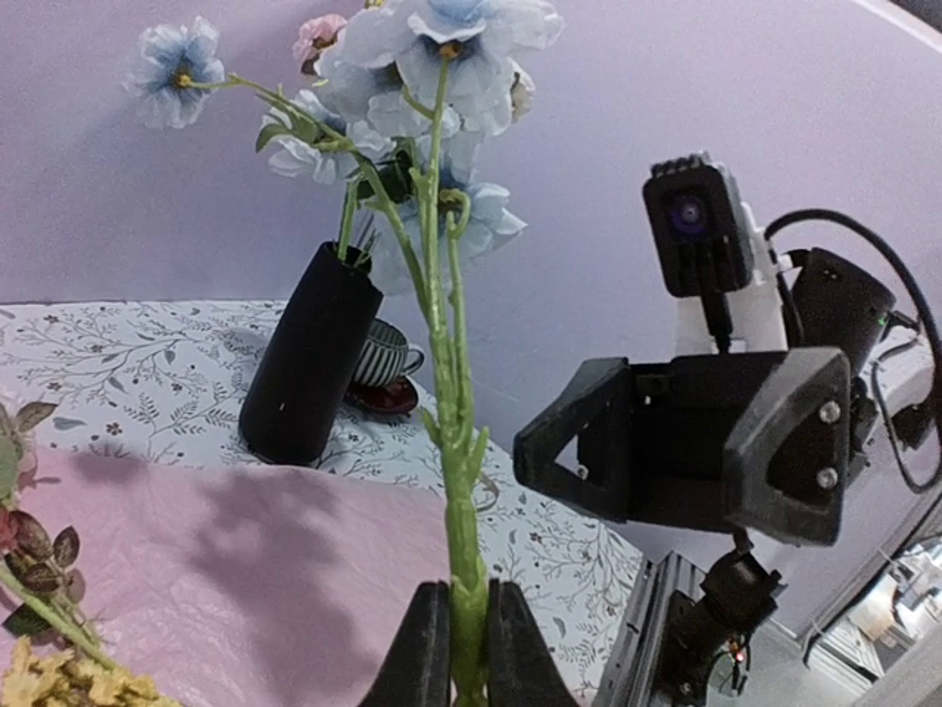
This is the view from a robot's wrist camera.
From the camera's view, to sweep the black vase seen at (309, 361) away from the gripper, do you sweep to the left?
Yes
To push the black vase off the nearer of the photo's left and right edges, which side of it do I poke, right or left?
Right
